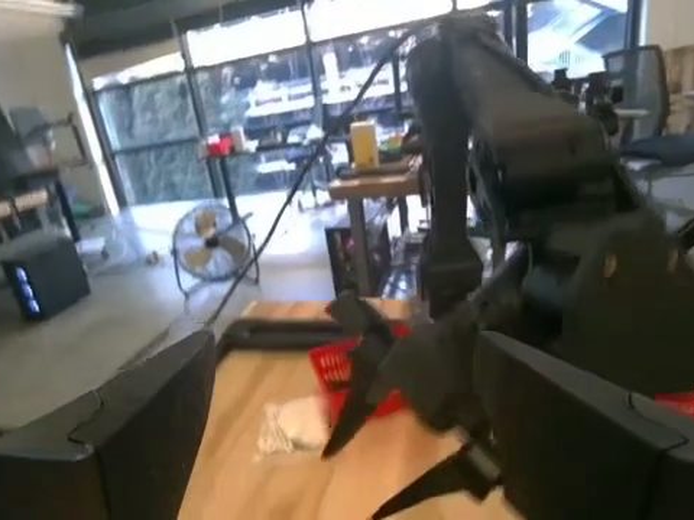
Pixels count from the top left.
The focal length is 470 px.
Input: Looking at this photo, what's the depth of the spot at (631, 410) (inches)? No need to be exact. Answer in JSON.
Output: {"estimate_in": 3}
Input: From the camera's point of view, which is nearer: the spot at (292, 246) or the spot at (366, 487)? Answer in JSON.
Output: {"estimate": "spot at (366, 487)"}
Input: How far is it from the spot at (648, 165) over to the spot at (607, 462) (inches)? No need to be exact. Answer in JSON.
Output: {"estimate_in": 142}
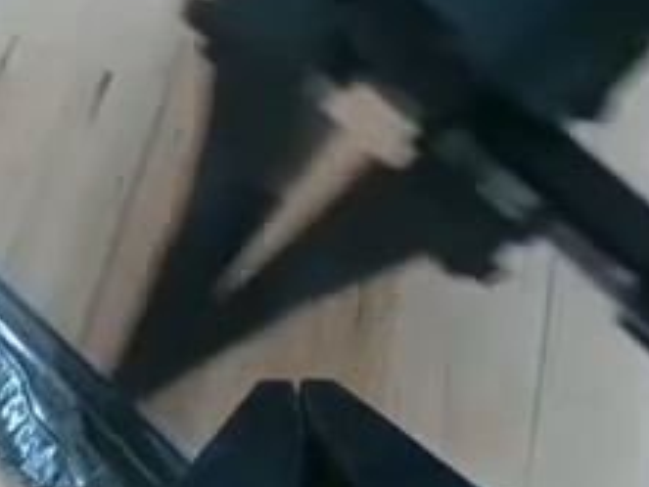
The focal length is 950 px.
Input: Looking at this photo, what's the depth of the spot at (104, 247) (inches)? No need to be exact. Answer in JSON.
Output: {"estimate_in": 9}
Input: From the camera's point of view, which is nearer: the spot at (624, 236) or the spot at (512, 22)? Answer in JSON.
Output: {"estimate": "spot at (512, 22)"}
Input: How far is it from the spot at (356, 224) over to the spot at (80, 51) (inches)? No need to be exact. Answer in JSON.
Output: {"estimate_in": 5}
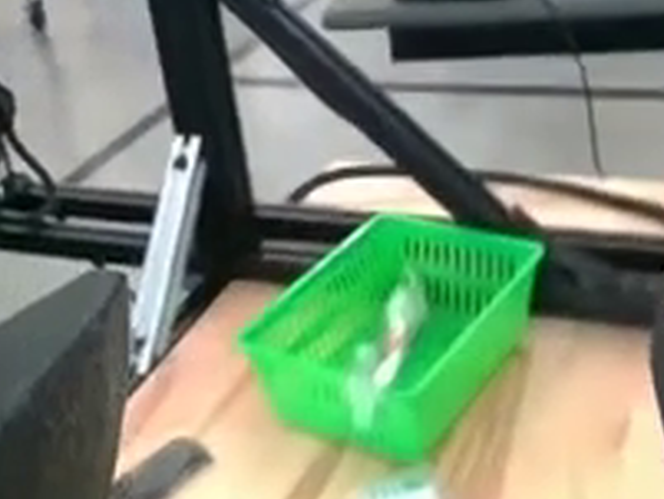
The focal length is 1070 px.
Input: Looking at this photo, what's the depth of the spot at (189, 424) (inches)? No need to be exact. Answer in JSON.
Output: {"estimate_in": 24}
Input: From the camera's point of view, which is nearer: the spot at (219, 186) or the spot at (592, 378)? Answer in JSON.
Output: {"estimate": "spot at (592, 378)"}
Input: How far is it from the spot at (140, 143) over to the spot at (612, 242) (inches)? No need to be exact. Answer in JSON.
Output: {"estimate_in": 98}
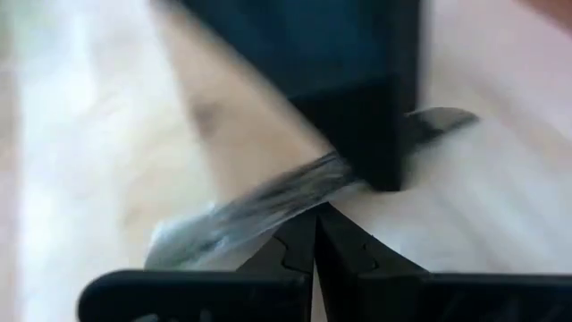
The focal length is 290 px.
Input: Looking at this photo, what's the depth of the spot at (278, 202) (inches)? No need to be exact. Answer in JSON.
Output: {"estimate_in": 4}
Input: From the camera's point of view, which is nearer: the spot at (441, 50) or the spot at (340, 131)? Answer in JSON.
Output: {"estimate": "spot at (340, 131)"}
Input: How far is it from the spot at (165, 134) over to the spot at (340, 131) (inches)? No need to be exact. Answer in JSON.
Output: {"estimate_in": 3}
